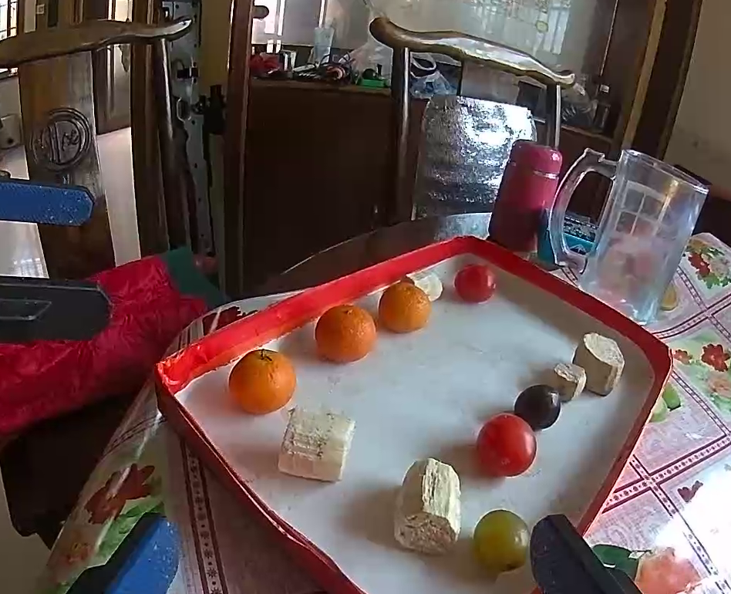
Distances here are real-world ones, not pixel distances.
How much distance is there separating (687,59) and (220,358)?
1.912m

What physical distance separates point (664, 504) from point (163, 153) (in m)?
0.811

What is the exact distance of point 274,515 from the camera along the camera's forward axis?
0.158 m

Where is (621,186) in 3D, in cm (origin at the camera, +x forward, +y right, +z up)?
(33.8, 20.4, 9.7)

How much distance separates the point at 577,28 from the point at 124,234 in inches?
80.13

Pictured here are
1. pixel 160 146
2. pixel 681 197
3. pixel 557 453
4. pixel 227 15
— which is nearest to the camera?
pixel 557 453

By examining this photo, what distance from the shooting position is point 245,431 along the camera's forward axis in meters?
0.228

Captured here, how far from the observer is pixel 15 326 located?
0.343 ft

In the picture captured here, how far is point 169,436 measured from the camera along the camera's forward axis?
0.727 ft

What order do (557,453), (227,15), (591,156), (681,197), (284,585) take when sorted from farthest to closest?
(227,15)
(591,156)
(681,197)
(557,453)
(284,585)

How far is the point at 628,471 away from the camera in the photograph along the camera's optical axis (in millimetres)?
238

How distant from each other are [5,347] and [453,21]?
143.1cm

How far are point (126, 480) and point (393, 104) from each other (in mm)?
690

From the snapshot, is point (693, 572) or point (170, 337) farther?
point (170, 337)

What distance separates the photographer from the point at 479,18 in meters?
1.291

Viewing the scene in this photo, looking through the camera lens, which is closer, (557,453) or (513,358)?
(557,453)

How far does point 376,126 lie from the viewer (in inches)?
46.60

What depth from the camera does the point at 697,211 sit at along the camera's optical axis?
1.007 ft

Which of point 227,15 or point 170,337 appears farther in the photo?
point 227,15

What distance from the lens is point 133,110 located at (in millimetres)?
1007

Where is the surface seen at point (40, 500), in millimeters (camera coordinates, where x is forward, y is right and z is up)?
(419, -380, -217)

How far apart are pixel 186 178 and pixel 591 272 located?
106.2 centimetres

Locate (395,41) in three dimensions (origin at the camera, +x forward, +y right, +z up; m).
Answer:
(0.679, 0.049, 0.411)
